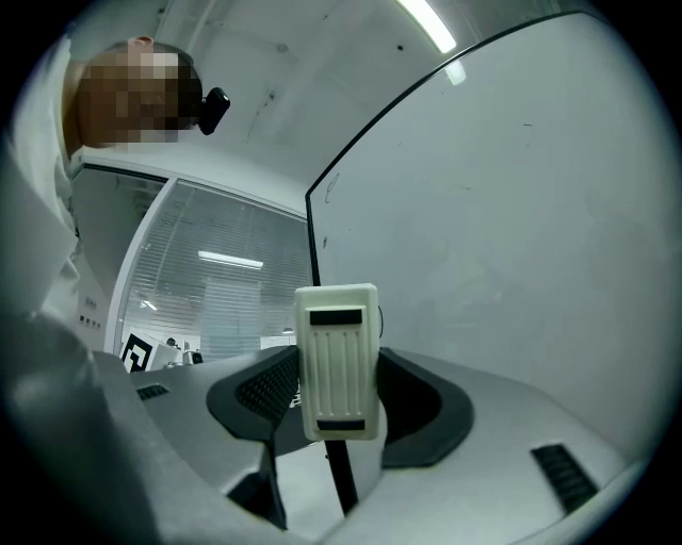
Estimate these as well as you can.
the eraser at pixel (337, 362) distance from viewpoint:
9.0cm
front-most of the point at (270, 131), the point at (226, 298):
the point at (226, 298)
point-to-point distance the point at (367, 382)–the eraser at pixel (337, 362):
2.2cm
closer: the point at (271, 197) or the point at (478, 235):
the point at (478, 235)
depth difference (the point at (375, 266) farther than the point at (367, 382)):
13.6cm
